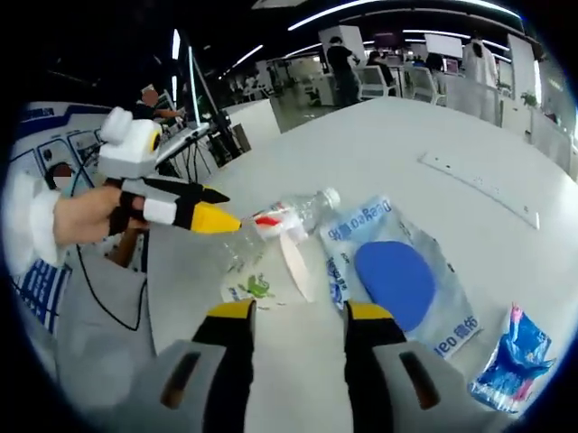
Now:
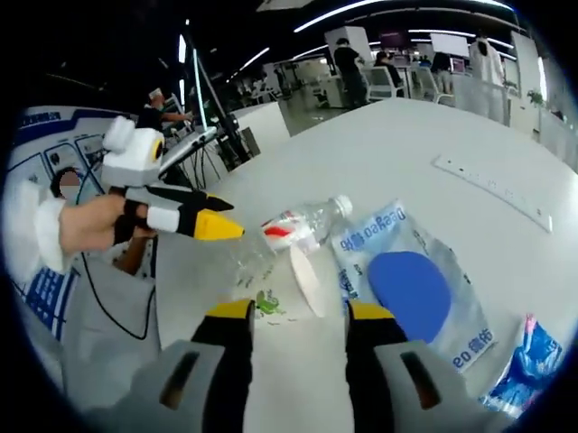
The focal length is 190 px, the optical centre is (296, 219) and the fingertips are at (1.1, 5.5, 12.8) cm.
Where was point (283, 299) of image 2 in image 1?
[273, 284]
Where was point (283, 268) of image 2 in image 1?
[273, 254]
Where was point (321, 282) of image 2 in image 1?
[310, 270]
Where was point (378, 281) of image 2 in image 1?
[365, 269]
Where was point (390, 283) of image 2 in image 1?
[376, 271]
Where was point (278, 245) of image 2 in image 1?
[268, 234]
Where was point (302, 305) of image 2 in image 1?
[293, 290]
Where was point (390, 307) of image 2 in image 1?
[377, 295]
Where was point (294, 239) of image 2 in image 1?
[284, 228]
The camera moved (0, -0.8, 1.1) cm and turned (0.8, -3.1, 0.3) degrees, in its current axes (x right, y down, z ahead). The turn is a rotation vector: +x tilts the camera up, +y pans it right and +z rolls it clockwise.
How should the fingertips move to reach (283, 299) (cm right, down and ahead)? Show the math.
Match in image 1: (273, 284)
Lens distortion: too large to triangulate
Depth ~ 14.6 cm
Right of the camera ~ -1.1 cm
Down from the camera ~ 6.7 cm
Offset = (right, down, depth) - fingertips = (-1.1, 6.7, 14.6) - (1.1, 5.5, 12.8) = (-2.2, 1.2, 1.8) cm
Between the fingers? no
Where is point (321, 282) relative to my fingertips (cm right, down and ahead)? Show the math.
Match in image 1: (310, 270)
Lens distortion: small
With the camera's turn undone = (310, 270) rotated by (-0.8, 3.1, -0.3) degrees = (321, 273)
Shift in y = 273 - 282 = -9 px, too small to triangulate
Depth ~ 20.6 cm
Right of the camera ~ 2.8 cm
Down from the camera ~ 7.2 cm
Offset = (right, down, depth) - fingertips = (2.8, 7.2, 20.6) - (1.1, 5.5, 12.8) = (1.7, 1.7, 7.8) cm
Between the fingers? no
